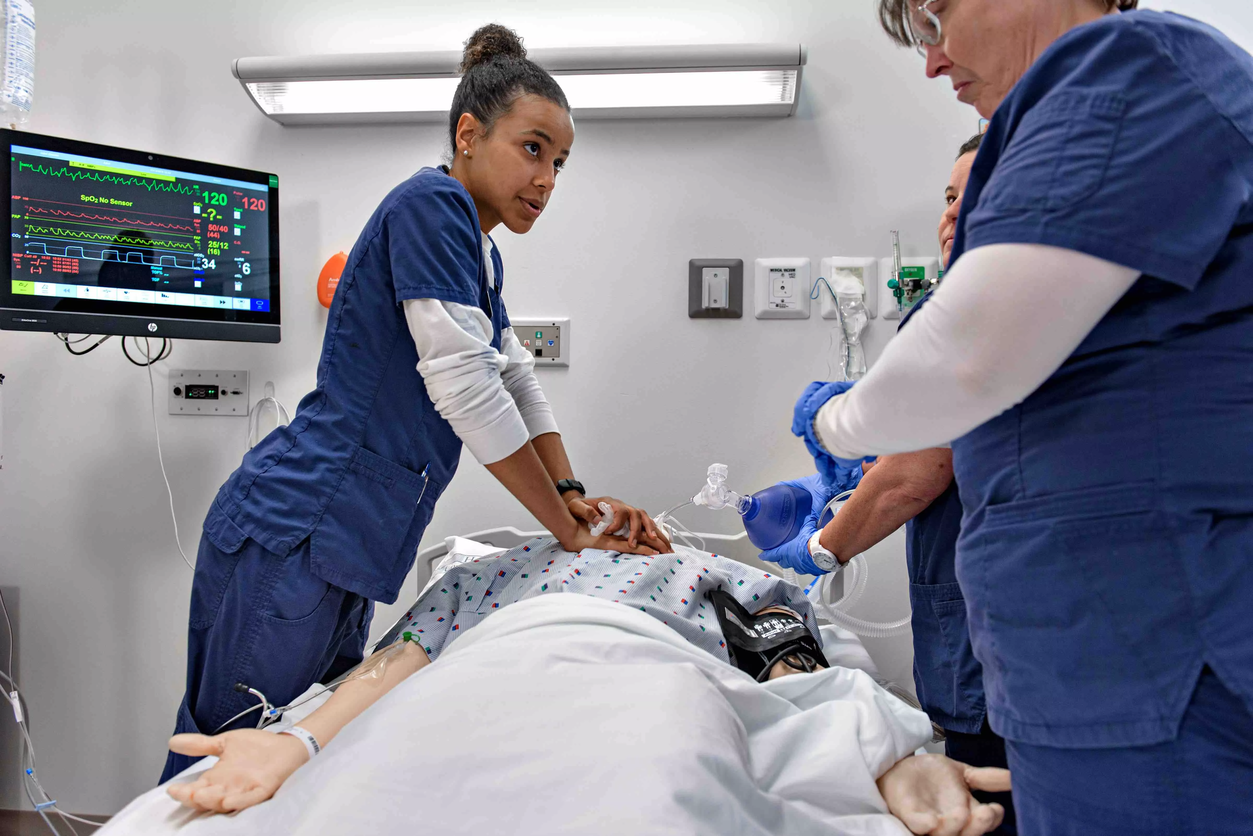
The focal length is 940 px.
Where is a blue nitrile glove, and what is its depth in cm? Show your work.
Position in the image: (811, 438)
Edges: (811, 383), (836, 484)
Size in the image = √((836 − 811)² + (484 − 383)²) = 104 px
Actual size ≈ 14.2 cm
Depth = focal length × actual size / size in the image = 940 × 14.2 / 104 = 128.3 cm
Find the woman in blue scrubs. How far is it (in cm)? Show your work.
Position in the image: (394, 413)
Edges: (168, 776), (550, 82)
Size in the image = √((550 − 168)² + (776 − 82)²) = 792 px
Actual size ≈ 138.4 cm
Depth = focal length × actual size / size in the image = 940 × 138.4 / 792 = 164.3 cm
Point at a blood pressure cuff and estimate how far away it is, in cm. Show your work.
Position in the image: (764, 638)
Edges: (705, 596), (830, 666)
Size in the image = √((830 − 705)² + (666 − 596)²) = 143 px
Actual size ≈ 24.2 cm
Depth = focal length × actual size / size in the image = 940 × 24.2 / 143 = 159.1 cm
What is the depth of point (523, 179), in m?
1.818
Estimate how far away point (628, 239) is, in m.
2.383
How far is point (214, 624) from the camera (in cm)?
161.7
